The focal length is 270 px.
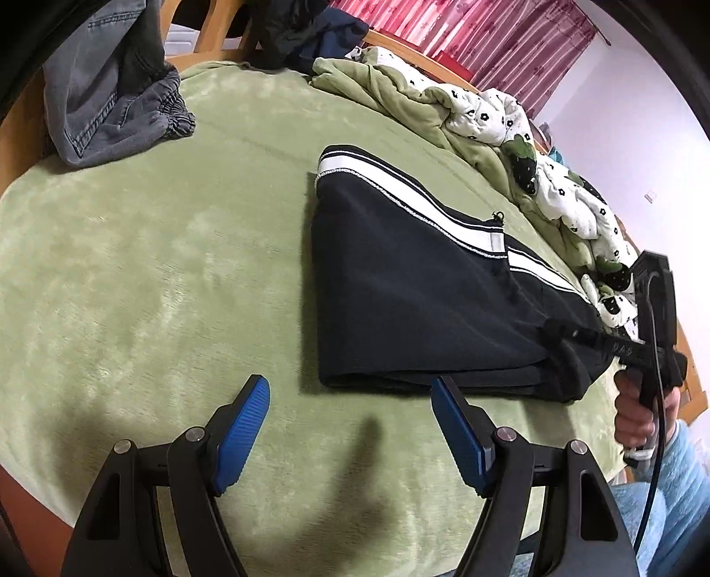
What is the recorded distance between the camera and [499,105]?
56.4 centimetres

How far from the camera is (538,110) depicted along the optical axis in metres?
1.549

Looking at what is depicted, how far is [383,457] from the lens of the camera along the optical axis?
0.135 m

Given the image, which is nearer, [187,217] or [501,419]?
[187,217]

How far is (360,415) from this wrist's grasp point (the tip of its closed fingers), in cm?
2.9

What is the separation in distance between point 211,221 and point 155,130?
0.149 meters

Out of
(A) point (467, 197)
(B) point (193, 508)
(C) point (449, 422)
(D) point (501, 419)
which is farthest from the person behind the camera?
(A) point (467, 197)

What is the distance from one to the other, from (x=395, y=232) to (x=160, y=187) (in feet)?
0.657

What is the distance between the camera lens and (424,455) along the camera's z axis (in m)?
0.145

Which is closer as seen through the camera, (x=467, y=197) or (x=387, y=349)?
(x=387, y=349)

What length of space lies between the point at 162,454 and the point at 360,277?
0.464ft

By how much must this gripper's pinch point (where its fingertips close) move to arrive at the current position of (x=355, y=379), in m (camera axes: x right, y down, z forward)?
(0.003, 0.005, 0.018)

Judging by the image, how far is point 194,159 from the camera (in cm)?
20.5

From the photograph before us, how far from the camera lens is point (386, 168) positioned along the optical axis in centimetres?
25.4

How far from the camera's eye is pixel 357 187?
21.7cm

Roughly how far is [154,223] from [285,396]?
14.9 centimetres

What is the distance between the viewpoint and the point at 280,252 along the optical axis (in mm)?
187

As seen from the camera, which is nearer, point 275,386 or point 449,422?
point 449,422

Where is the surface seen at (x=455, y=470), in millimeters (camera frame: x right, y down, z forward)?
(69, 107, 148)

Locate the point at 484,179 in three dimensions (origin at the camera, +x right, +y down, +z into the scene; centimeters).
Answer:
(40.5, -39.0, 68.7)

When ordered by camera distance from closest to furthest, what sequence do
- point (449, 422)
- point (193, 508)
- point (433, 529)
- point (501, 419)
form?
point (193, 508)
point (449, 422)
point (433, 529)
point (501, 419)

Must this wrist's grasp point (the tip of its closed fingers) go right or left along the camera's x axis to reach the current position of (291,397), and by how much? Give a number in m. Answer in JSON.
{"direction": "left", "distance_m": 0.030}

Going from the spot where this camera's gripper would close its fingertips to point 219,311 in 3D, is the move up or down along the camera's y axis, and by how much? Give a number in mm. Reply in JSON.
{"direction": "up", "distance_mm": 33}

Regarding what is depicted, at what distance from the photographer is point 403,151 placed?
1.540 ft

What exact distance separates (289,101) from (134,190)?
1.308 ft

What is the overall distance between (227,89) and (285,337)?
0.491 m

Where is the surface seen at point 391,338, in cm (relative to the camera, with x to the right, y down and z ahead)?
(2.3, 1.7, 15.4)
